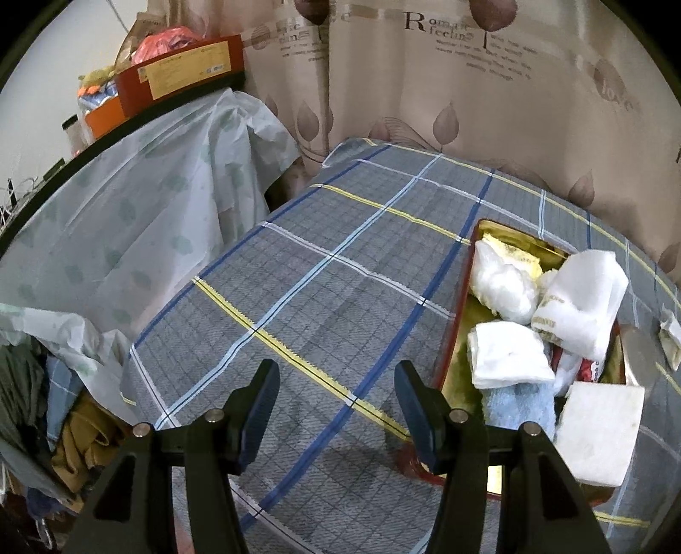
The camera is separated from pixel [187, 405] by one hundred seventy-four millimetres.
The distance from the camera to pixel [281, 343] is two hundred nine millimetres.
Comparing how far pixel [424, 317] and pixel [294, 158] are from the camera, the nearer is pixel [424, 317].
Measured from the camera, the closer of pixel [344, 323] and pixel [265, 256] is pixel [344, 323].
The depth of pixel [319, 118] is four hundred twenty-nine millimetres.
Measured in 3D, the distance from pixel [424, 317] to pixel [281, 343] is one hundred twenty-three millimetres.
